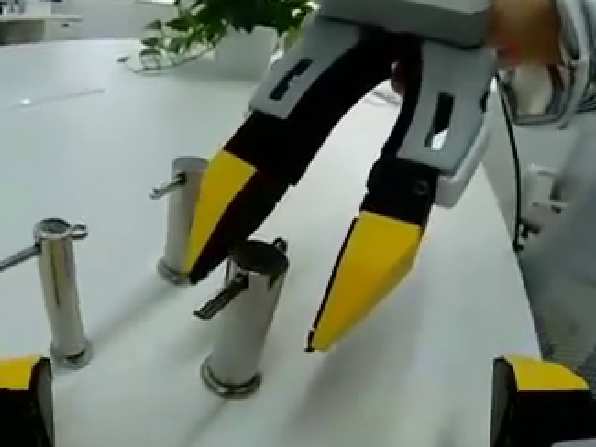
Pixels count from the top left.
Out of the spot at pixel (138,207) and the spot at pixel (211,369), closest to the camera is the spot at pixel (211,369).
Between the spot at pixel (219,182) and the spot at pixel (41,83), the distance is 0.53 m.
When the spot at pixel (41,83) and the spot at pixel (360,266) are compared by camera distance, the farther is the spot at pixel (41,83).
